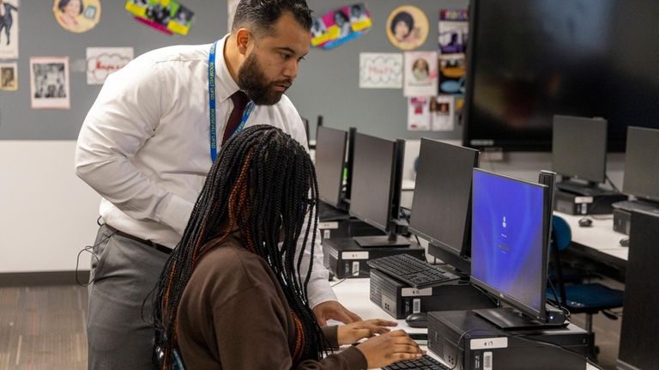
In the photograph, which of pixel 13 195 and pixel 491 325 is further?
pixel 13 195

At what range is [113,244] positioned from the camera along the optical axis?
90.0 inches

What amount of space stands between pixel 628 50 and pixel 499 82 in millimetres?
990

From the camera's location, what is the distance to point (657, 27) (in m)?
6.18

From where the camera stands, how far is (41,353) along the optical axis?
4332 mm

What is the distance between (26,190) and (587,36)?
3934 mm

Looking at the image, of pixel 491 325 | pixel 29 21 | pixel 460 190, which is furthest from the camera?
pixel 29 21

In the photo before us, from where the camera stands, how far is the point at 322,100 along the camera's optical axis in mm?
6016

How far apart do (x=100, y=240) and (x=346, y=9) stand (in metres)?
3.93

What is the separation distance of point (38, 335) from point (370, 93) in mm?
2741

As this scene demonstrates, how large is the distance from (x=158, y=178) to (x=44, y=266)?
148 inches

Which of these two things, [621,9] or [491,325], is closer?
[491,325]

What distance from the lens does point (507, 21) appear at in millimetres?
5949

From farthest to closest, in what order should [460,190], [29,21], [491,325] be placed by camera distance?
[29,21] > [460,190] > [491,325]

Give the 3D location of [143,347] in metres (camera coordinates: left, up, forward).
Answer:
(0.47, -0.41, 2.22)

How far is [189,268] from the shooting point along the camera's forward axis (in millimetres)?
1685

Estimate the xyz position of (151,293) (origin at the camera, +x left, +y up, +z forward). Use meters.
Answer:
(0.43, -0.26, 2.10)

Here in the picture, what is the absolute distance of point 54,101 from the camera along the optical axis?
5594 mm

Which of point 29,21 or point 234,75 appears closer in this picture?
point 234,75

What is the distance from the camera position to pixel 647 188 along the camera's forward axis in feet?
14.5

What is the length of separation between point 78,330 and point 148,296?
2.82 m

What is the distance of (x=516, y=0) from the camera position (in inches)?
234

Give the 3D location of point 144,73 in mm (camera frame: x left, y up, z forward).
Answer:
(467, 282, 2219)
